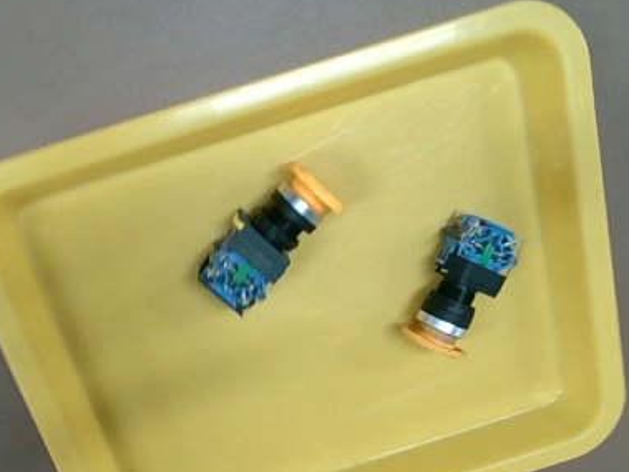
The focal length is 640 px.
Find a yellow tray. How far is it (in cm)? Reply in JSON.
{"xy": [218, 437], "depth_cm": 39.9}
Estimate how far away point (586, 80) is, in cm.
32.1
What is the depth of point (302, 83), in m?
0.32
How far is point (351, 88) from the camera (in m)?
0.33
